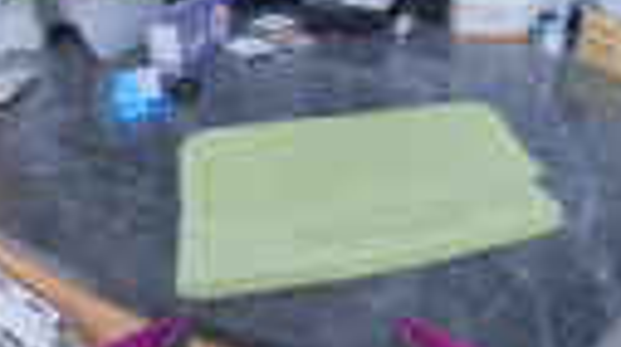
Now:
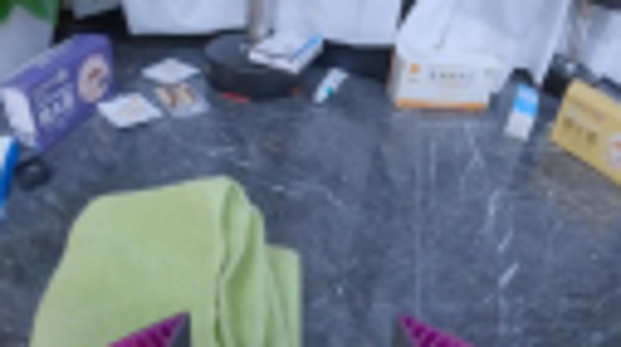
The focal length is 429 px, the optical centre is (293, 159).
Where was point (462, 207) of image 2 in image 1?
[521, 93]
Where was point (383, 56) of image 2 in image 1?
[441, 1]
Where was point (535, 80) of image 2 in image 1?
[560, 18]
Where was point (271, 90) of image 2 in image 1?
[362, 28]
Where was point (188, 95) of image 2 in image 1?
[295, 35]
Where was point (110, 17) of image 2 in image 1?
out of view
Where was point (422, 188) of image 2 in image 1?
[491, 82]
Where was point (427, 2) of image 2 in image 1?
out of view
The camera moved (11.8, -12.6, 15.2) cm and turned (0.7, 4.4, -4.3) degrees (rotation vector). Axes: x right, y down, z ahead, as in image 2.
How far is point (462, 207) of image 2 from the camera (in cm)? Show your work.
Match in image 1: (521, 93)
Lens distortion: too large to triangulate
Depth by eye ≈ 46.8 cm
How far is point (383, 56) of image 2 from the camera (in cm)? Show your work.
Match in image 1: (441, 1)
Lens distortion: too large to triangulate
Depth by eye ≈ 67.6 cm
